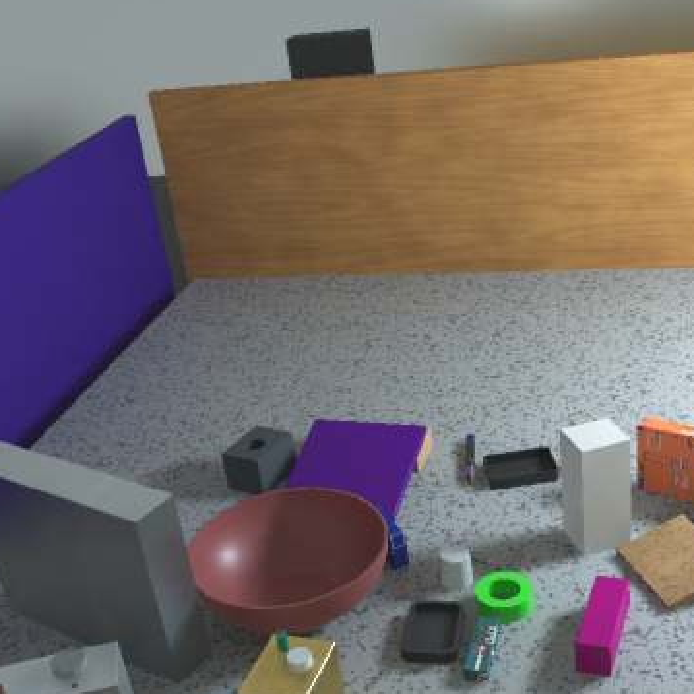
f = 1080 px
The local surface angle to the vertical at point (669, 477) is 0 degrees.
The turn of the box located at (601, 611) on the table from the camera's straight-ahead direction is 26 degrees.
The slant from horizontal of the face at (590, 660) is 90 degrees.
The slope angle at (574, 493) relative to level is 90 degrees.
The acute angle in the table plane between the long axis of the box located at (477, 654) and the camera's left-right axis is 74 degrees.
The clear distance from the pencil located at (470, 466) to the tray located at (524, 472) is 0.9 centimetres.
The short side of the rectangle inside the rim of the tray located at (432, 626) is 4.5 centimetres.
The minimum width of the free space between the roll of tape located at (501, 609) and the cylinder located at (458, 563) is 1.8 centimetres.
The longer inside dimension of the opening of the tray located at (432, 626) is 6.6 centimetres.
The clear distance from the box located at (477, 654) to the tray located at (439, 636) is 1.0 centimetres.
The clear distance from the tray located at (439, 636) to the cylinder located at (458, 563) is 3.0 centimetres.
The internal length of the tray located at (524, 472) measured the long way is 7.4 centimetres.
